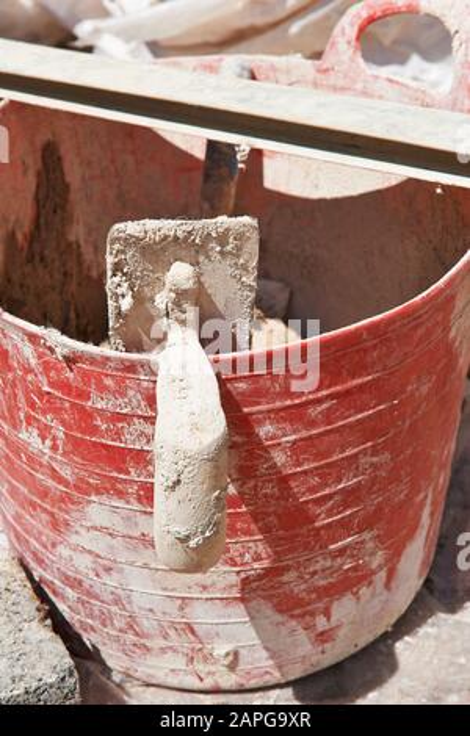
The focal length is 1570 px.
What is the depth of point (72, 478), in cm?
102.3
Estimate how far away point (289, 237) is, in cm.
135.3
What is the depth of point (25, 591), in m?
1.139
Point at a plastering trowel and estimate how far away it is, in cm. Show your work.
Location: (173, 326)
Edge pixels: (182, 223), (191, 570)
Size in pixels = sqrt((191 - 182)**2 + (570 - 223)**2) = 347 px
Physical size ~ 22.0 cm
Depth = focal length * physical size / size in pixels = 1570 * 22.0 / 347 = 99.5 cm
